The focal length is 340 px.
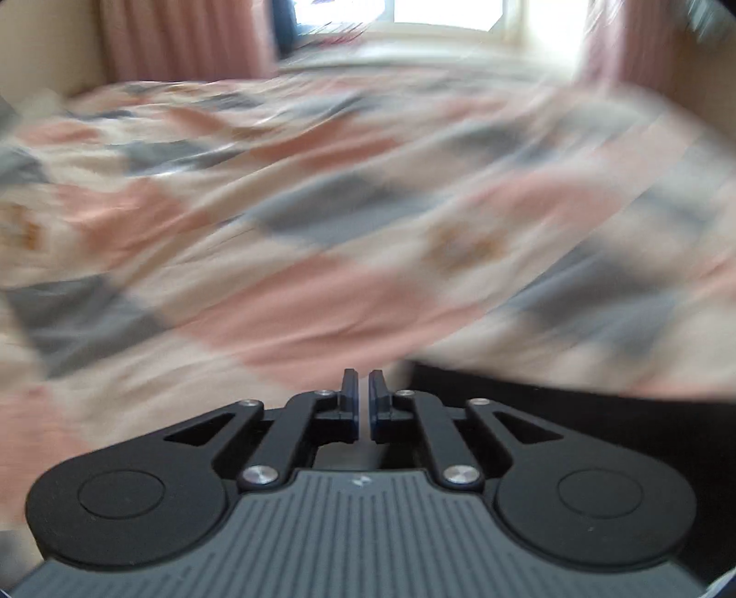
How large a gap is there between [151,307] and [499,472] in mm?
248

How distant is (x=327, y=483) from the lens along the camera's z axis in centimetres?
5.8

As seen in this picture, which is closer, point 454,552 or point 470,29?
point 454,552

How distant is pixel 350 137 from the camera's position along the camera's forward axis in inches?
14.43

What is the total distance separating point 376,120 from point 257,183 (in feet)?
0.61

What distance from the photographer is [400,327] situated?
0.20m

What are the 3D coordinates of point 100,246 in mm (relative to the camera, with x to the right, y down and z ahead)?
(-272, -52, 263)

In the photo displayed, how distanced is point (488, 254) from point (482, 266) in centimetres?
1.4

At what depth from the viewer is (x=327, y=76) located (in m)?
0.56

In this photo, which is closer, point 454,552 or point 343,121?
point 454,552

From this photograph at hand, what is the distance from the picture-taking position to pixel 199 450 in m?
0.06

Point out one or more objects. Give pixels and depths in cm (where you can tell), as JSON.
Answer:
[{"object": "black garment", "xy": [575, 423]}, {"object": "bedspread", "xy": [322, 221], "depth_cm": 27.4}]

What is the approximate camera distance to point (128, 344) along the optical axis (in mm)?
197

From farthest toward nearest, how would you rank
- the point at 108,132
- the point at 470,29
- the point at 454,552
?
1. the point at 470,29
2. the point at 108,132
3. the point at 454,552

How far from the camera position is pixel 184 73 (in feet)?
3.41

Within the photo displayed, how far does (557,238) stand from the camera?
254 mm

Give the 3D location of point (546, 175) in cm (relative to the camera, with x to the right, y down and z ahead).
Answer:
(19.6, -13.3, 31.7)

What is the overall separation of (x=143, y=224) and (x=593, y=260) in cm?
41.8
